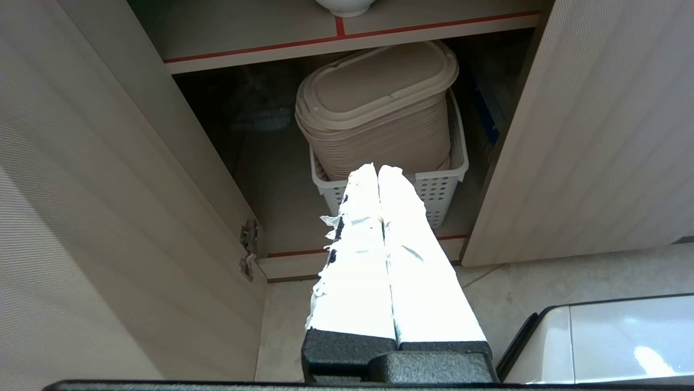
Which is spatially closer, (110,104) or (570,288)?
(110,104)

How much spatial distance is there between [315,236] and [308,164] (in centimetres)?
21.3

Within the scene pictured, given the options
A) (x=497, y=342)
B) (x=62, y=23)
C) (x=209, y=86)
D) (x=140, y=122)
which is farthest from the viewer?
(x=209, y=86)

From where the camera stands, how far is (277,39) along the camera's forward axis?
1.458ft

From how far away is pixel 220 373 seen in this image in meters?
0.532

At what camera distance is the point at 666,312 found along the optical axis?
1.439 ft

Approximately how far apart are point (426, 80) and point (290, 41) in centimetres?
19.7

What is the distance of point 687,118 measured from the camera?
40.0 cm

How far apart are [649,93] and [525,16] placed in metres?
0.159

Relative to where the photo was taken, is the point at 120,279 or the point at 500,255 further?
the point at 500,255

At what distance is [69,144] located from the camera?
29.7 cm

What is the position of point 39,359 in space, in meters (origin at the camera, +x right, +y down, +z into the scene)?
(-0.235, 0.122, 0.268)

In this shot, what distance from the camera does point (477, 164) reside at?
0.763m

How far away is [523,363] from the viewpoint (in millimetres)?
447

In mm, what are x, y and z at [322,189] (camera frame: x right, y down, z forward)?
(-41, -18, 599)

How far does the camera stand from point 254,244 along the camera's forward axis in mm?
668

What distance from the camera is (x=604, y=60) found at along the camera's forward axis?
1.081 feet

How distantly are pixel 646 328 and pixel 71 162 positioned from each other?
0.652 meters

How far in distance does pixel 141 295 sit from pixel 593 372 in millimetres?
531

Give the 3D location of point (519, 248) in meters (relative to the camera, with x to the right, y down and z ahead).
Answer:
(0.330, 0.093, 0.668)

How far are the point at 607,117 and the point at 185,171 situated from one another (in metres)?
0.519

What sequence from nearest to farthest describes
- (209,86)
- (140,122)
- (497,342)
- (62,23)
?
(62,23) → (140,122) → (497,342) → (209,86)
